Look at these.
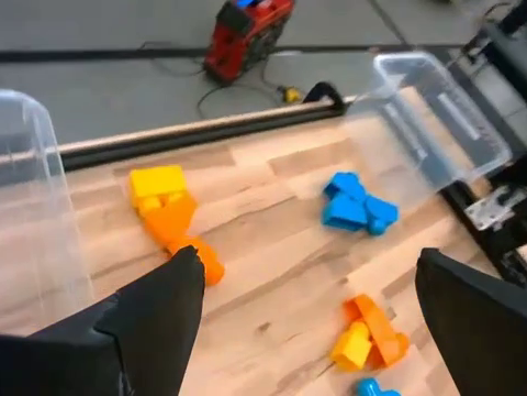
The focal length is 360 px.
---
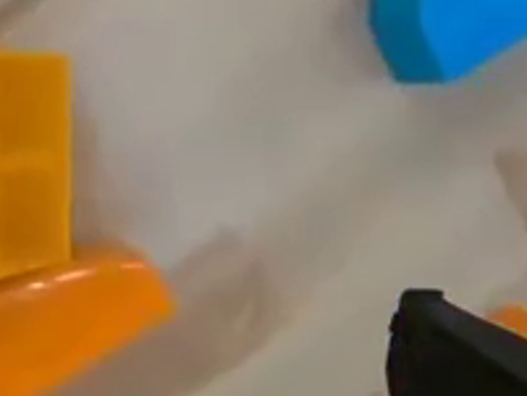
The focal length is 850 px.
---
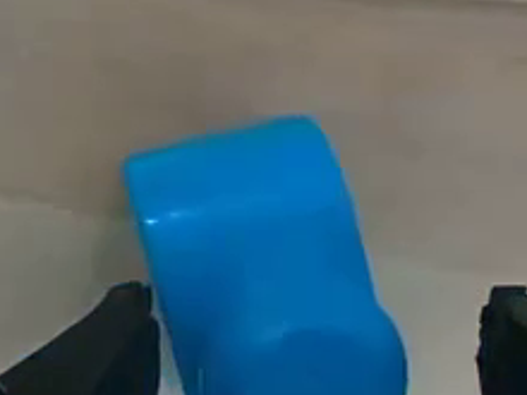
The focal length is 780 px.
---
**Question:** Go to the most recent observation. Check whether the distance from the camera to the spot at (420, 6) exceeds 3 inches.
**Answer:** yes

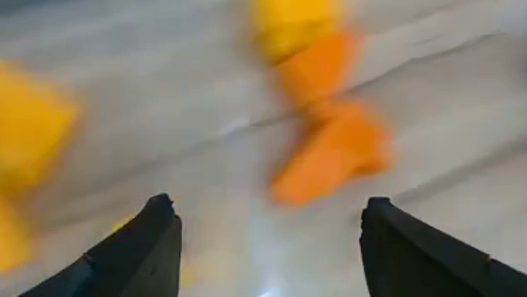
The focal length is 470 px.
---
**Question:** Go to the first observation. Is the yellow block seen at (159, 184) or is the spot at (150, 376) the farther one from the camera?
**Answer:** The yellow block seen at (159, 184) lies farther out.

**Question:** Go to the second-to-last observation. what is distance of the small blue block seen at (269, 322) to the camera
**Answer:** Its depth is about 4.3 inches.

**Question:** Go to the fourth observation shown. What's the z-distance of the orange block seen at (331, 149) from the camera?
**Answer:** Approximately 13.5 inches.

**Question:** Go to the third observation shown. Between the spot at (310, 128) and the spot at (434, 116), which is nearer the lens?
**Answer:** The spot at (310, 128) is in front.

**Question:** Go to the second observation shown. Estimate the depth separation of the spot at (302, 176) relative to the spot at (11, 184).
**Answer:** I'd say 2.8 inches.

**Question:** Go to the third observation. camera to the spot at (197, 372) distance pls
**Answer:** It's 4.6 inches away.

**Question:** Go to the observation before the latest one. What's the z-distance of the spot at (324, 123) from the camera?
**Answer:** Looks like 5.9 inches.

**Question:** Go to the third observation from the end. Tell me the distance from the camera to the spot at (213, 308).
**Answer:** It's about 11.8 inches away.

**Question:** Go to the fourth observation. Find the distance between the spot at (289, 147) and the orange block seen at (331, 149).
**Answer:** Around 1.5 inches, point to point.

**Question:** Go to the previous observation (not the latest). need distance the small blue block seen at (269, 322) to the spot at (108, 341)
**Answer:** Approximately 1.2 inches.

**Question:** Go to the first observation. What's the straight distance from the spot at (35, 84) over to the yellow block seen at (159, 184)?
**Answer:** Somewhere around 53.8 inches.

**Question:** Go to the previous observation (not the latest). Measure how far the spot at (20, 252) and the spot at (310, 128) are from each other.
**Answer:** approx 2.3 inches

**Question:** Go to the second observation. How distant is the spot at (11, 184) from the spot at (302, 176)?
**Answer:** roughly 4.3 inches

